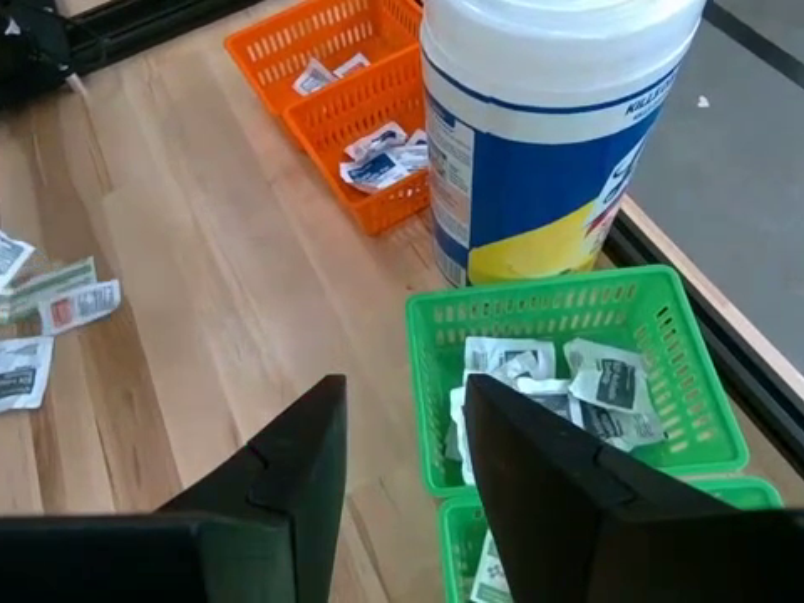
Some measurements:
Swiping the white printed packet at <77, 307> away from the gripper: left or right, from the camera's view?
A: right
B: left
B
To slide the white printed packet at <77, 307> to the horizontal centre of the photo, which way should it move, right or left?
A: right
B: left
A
